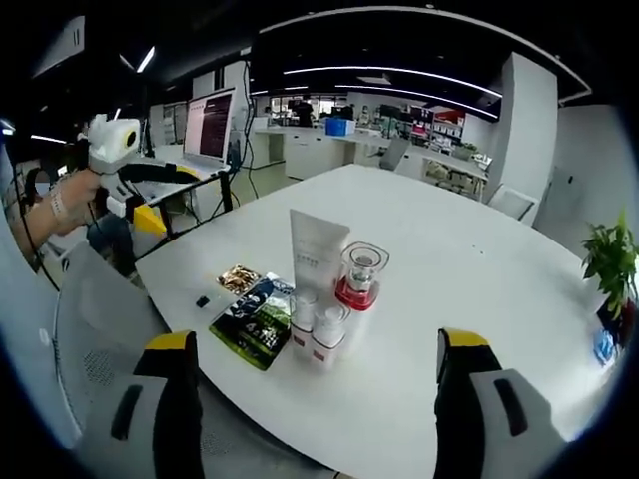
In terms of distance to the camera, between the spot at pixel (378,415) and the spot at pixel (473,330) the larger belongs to the spot at pixel (473,330).
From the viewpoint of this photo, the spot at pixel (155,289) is 31.4 cm away.
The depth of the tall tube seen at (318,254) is 19.4 cm.
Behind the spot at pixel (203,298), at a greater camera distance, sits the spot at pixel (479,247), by 17.1 cm.
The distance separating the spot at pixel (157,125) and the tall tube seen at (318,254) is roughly 572.0 cm.
